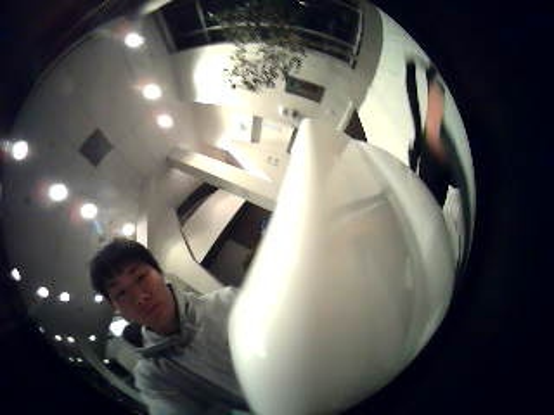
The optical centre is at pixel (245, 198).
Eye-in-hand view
Estimate how far from the lens point (x=220, y=166) is. A rough figure will do. Tell me briefly.
Answer:
Its depth is about 3.3 metres.
Could you estimate how far point (x=213, y=173) is from the camera? A rough figure will do. Tell me briefly.
Answer:
It's roughly 3.2 metres from the lens.
Point (x=251, y=121) to point (x=302, y=87), how far? A rough figure will do. Tell me briefly.
Answer:
Estimated: 1.6 metres.
Check whether the distance from the camera to point (x=251, y=121) exceeds 4 metres. Reply YES or NO.
Answer:
NO
